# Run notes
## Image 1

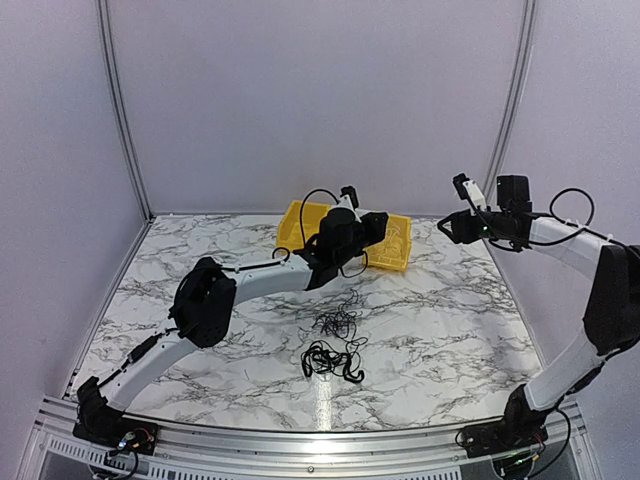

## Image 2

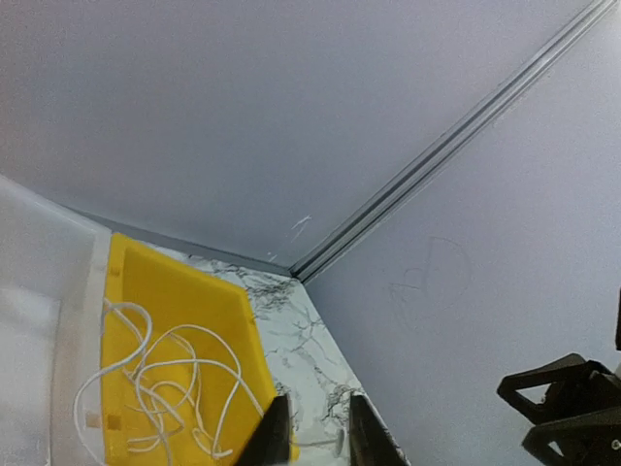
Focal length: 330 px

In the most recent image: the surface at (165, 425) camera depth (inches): 7.6
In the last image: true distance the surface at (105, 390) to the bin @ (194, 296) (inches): 4.9
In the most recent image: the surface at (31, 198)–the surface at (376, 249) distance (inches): 19.8
